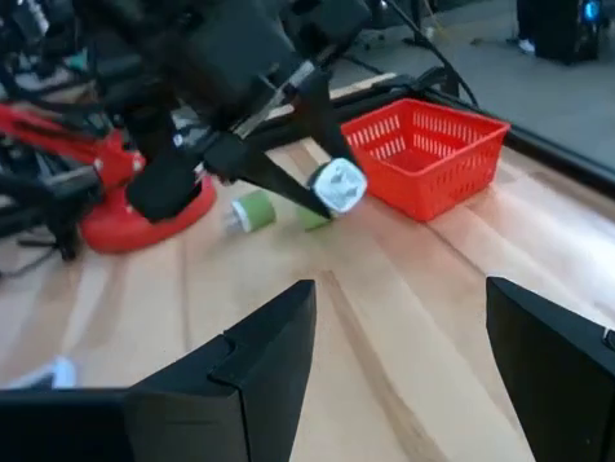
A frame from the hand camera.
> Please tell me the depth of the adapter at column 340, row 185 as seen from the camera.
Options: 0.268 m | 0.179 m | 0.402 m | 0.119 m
0.268 m
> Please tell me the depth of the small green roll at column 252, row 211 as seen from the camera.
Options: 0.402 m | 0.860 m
0.402 m
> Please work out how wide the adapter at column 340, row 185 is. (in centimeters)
3.1 cm.
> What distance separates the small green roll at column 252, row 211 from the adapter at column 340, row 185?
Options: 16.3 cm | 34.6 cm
16.3 cm
